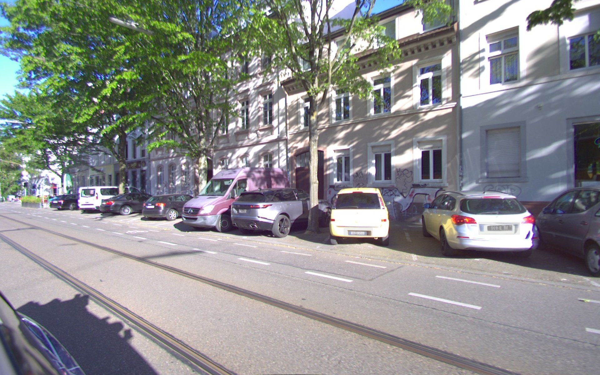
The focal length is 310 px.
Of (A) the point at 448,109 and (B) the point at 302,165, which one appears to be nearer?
(A) the point at 448,109

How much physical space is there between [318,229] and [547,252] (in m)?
6.35

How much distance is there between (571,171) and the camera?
10095 mm

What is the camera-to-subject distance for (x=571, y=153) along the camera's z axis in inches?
397

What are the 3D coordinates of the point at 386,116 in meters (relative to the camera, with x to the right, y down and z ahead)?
(4.17, -3.10, 14.23)

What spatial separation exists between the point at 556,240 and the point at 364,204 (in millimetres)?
4075

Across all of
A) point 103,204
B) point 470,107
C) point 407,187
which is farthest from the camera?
point 103,204

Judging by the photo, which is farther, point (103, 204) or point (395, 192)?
point (103, 204)

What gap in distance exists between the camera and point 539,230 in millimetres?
6267

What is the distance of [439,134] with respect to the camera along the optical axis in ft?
41.8

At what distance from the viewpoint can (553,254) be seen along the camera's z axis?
22.8ft

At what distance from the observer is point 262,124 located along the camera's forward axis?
19.8 metres

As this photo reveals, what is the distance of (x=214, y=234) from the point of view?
38.2ft

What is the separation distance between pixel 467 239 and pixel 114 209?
21.0 metres

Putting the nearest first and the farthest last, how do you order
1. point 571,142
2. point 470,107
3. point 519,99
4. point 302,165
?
point 571,142, point 519,99, point 470,107, point 302,165

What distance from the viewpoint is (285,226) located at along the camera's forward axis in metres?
10.7

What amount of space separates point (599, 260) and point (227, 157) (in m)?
19.5

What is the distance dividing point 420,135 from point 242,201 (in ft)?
26.3

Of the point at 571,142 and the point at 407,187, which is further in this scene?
the point at 407,187

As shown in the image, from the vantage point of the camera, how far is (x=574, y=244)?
6.48 meters

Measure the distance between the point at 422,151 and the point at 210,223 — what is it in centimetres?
931

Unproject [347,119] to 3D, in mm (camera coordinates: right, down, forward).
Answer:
(2616, -3280, 15735)

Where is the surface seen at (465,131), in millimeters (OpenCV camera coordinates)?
(6624, -2061, 12108)
